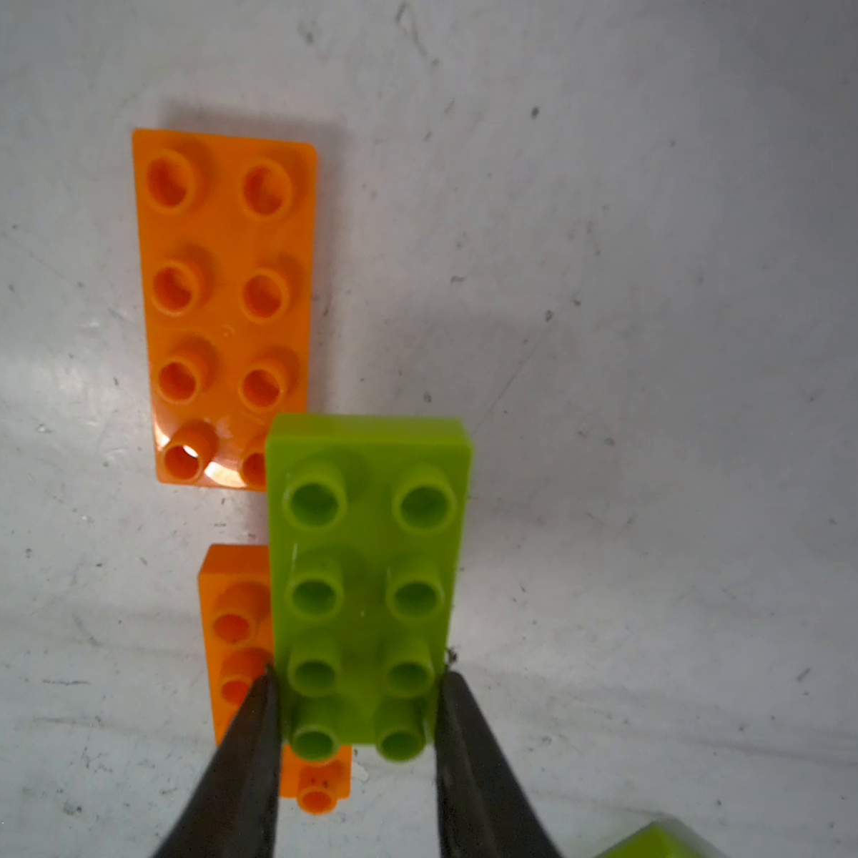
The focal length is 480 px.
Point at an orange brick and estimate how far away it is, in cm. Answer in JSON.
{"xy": [225, 191], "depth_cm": 8.5}
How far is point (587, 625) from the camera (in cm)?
12.8
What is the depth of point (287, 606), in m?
0.081
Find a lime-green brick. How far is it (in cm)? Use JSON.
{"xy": [368, 480], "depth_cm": 7.4}
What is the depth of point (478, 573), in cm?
12.3
